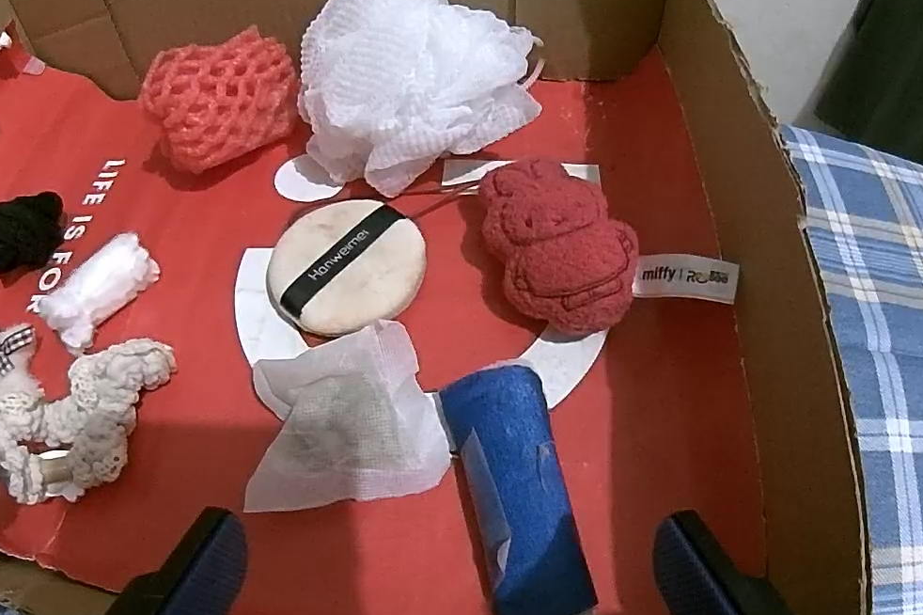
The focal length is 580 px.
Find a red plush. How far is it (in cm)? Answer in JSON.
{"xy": [569, 259], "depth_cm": 17.0}
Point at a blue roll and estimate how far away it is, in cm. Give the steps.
Location: (495, 411)
Edges: (475, 512), (566, 488)
Size in pixels = sqrt((566 - 475)^2 + (512 - 488)^2) = 94 px
True size: about 2.5 cm
Depth = focal length * true size / size in pixels = 580 * 2.5 / 94 = 15.4 cm
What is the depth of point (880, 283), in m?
0.197
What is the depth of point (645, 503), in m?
0.158
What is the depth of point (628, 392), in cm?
17.6
